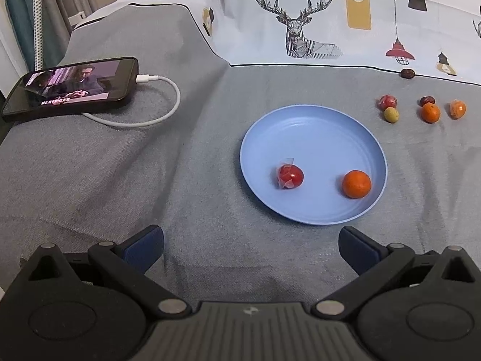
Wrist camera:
**Question:** Poking the wrapped red fruit at (290, 176) so it drifts toward the phone: left or right side, as the camera sees it?
**Answer:** right

**Question:** If the image is read out row by row starting from the top, is the orange at (356, 184) reached before the phone?
**Answer:** no

**Question:** In this photo, which edge of the orange at (356, 184) faces toward the phone: left or right?
**Answer:** left

**Question:** Measuring in pixels up from the bottom edge of the photo, is the phone at a greater height than the wrapped red fruit at (290, 176)?
**Answer:** yes

**Question:** If someone denied that the wrapped red fruit at (290, 176) is farther from the camera than the phone, would they be right or wrong?
**Answer:** wrong

**Question:** If someone denied that the phone is nearer the camera than the wrapped red fruit at (290, 176), would they be wrong or right?
**Answer:** wrong

